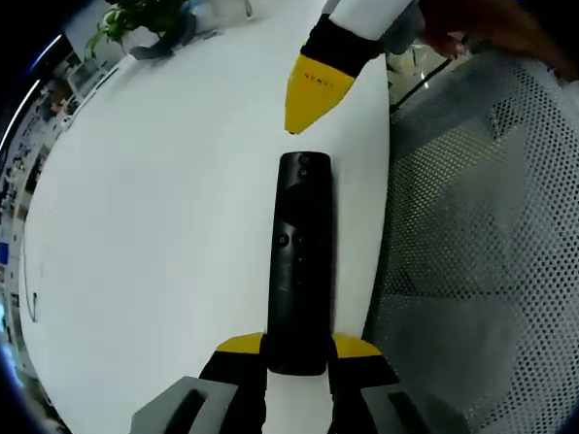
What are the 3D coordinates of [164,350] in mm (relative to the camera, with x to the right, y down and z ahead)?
(-107, 108, 121)

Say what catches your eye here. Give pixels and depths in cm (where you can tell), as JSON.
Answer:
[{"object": "grey mesh chair", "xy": [486, 263]}, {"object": "potted plant", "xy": [149, 16]}, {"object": "long black remote control", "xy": [300, 259], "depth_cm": 11.2}, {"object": "large white table", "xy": [164, 206], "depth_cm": 16.4}]

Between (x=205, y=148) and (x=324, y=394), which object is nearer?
(x=324, y=394)

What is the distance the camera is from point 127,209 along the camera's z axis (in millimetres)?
169

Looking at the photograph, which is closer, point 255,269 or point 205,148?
point 255,269

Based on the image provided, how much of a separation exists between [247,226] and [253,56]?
10.61 inches

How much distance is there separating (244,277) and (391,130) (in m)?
0.186

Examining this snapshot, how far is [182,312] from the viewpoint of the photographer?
132 mm

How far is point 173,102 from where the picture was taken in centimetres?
22.0

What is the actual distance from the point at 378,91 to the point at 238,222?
20.9 cm

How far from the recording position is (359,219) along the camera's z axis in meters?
0.142

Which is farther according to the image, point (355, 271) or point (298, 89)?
point (355, 271)

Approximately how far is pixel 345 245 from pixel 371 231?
0.86 inches

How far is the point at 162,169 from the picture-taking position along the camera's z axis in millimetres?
179

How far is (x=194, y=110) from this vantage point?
0.672 feet

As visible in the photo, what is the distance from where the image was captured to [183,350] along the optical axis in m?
0.121

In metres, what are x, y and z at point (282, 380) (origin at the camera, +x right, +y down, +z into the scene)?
(-0.007, 0.112, 0.109)

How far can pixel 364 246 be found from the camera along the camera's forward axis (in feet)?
0.444
